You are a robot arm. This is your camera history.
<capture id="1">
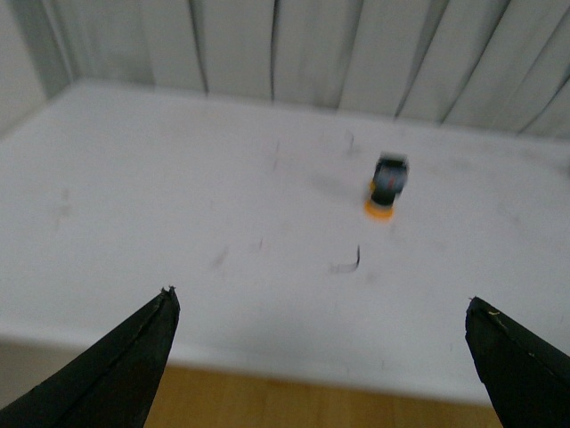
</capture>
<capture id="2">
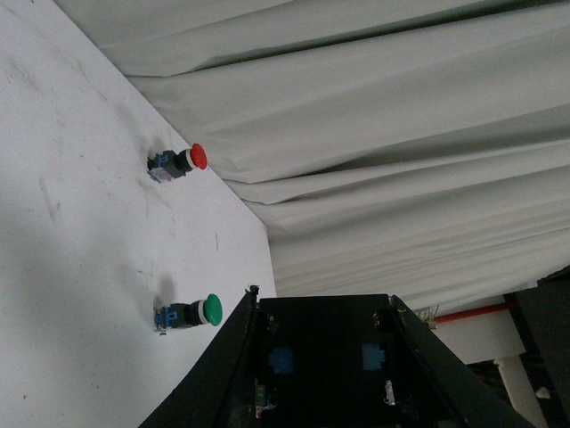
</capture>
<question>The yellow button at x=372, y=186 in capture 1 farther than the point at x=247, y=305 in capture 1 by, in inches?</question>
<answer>3.3 in</answer>
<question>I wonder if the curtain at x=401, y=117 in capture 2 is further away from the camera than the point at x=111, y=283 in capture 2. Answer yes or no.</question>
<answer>Yes</answer>
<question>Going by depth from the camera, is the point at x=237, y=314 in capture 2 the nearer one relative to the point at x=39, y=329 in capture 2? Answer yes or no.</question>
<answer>Yes</answer>
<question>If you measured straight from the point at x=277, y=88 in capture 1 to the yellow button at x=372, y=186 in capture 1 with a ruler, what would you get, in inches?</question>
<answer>11.8 in</answer>
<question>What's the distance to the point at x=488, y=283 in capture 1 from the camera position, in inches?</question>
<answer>15.6 in</answer>
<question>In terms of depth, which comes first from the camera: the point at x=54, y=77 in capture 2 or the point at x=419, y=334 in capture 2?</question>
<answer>The point at x=419, y=334 in capture 2</answer>
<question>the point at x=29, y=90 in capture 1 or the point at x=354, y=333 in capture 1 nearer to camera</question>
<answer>The point at x=354, y=333 in capture 1</answer>
